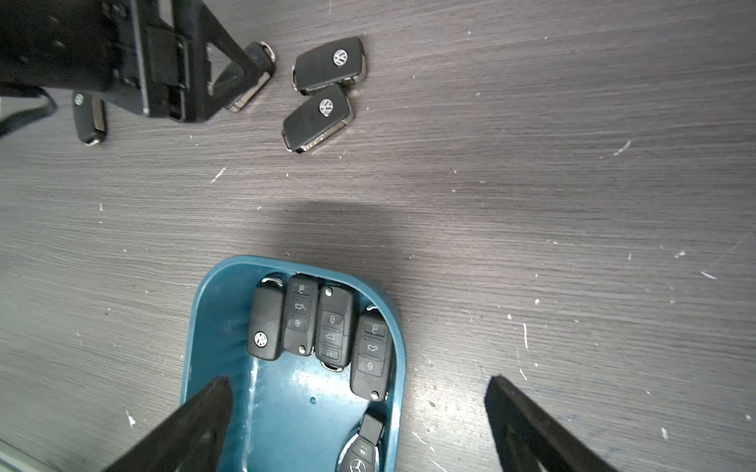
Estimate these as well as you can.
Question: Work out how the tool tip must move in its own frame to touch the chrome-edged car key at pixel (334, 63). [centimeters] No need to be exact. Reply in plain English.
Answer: To bring the fingertips to the chrome-edged car key at pixel (334, 63), the gripper must move 3 cm left, 11 cm up and 20 cm forward.

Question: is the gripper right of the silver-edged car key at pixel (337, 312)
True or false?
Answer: True.

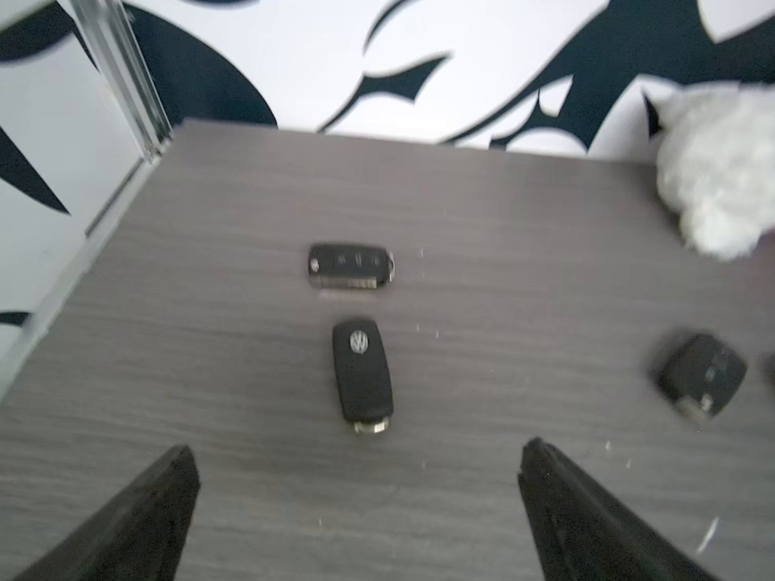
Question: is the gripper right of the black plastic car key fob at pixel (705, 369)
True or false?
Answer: False.

